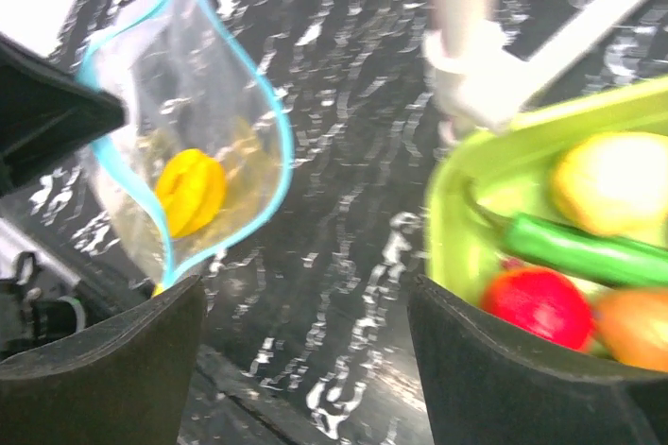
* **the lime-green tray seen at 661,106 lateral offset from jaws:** Right 9.5 inches
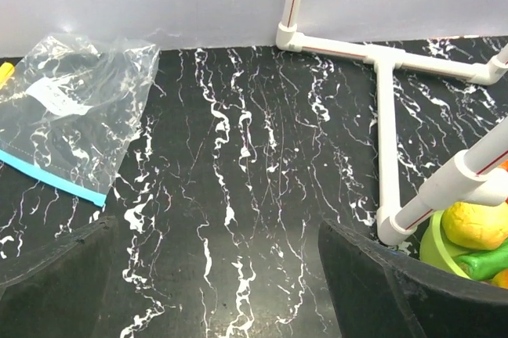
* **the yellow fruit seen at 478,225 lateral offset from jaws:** Right 12.0 inches
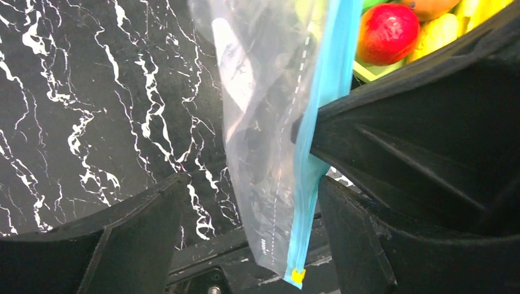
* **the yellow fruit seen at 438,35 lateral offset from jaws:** Right 9.2 inches
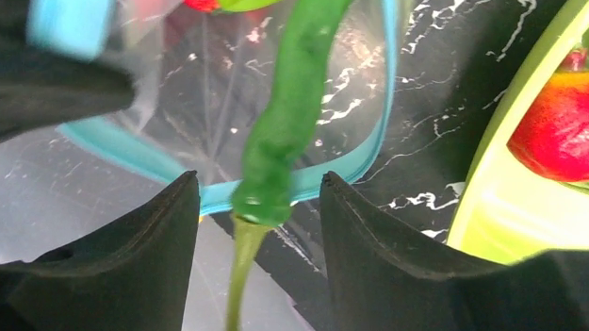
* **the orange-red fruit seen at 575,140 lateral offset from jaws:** Right 7.4 inches
